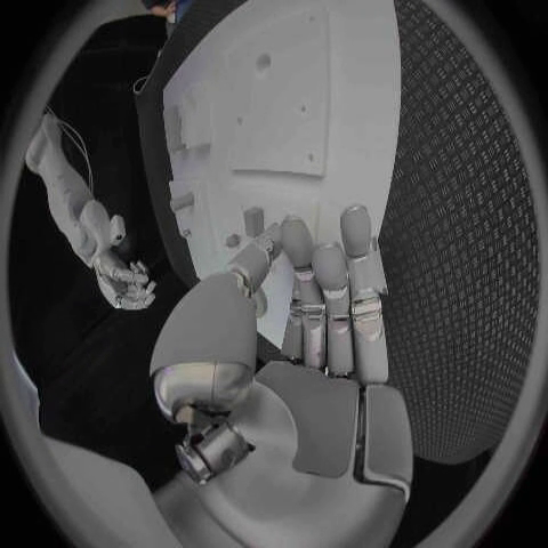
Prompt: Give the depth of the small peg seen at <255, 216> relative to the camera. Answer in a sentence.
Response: From the lens, the small peg seen at <255, 216> is about 14.9 centimeters away.

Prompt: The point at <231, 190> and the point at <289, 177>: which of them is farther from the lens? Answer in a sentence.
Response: Of the point at <231, 190> and the point at <289, 177>, the one farther from the camera is the point at <231, 190>.

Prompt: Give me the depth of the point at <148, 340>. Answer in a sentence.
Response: In camera coordinates, the point at <148, 340> has a depth of 79.7 centimeters.

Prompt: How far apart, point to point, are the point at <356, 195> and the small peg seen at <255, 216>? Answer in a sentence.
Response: The segment joining the point at <356, 195> and the small peg seen at <255, 216> has a length of 9.4 centimeters.

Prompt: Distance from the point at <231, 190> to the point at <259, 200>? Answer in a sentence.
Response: The distance from the point at <259, 200> to the point at <231, 190> is 4.9 centimeters.

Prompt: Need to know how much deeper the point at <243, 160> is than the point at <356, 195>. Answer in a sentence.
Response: Taking the point at <356, 195> as the reference, the point at <243, 160> is farther away by 3.8 centimeters.

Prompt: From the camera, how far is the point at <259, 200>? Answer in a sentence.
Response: Along the camera's viewing axis, the point at <259, 200> is 15.5 centimeters out.

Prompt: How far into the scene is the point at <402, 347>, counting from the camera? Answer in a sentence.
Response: The point at <402, 347> lies at roughly 12.9 centimeters from the camera.

